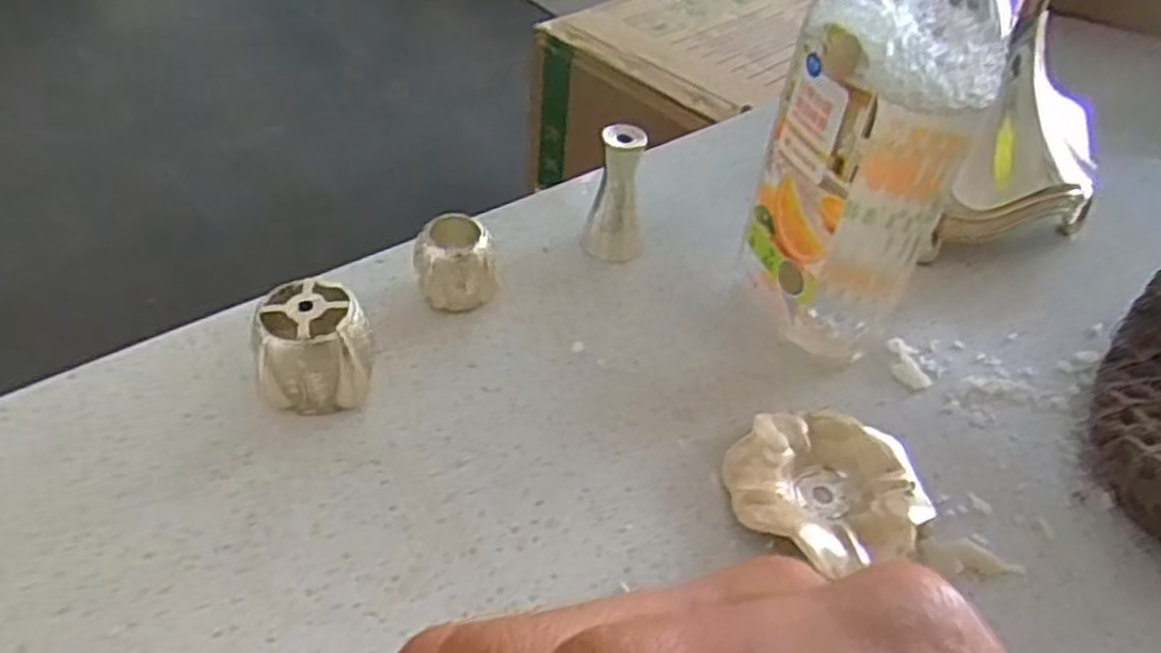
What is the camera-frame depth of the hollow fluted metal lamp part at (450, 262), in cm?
33.5
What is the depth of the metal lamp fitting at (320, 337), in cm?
29.2
